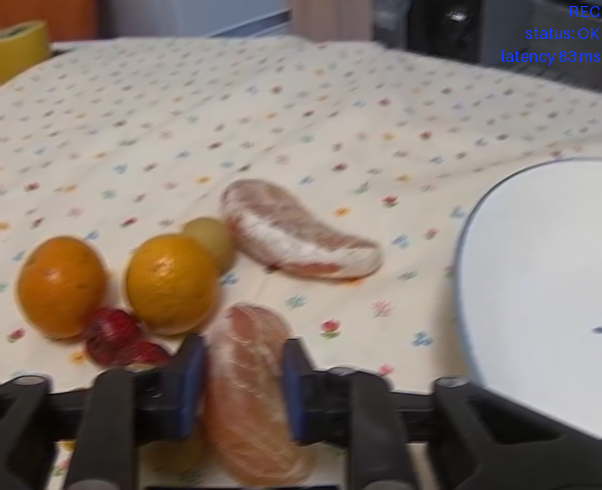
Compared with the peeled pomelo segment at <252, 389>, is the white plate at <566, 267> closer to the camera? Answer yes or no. no
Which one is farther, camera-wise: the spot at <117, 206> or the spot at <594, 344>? the spot at <117, 206>
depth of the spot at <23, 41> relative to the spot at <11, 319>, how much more roughly 9.5 inches
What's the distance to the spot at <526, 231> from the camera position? roughly 8.2 inches
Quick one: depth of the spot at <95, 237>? roughly 9.9 inches
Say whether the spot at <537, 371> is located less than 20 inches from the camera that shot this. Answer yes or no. yes
